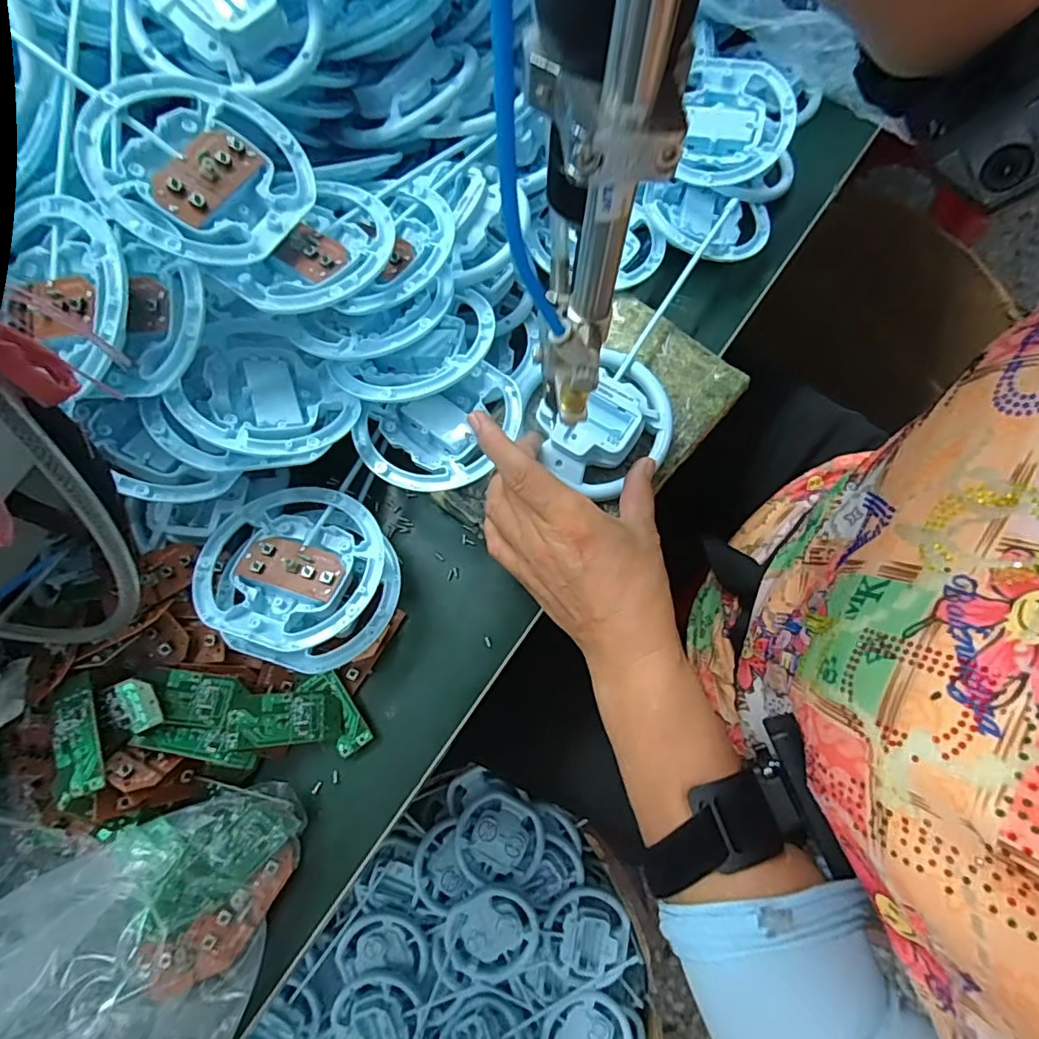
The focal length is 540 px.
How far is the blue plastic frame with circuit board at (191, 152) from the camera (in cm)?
28.5
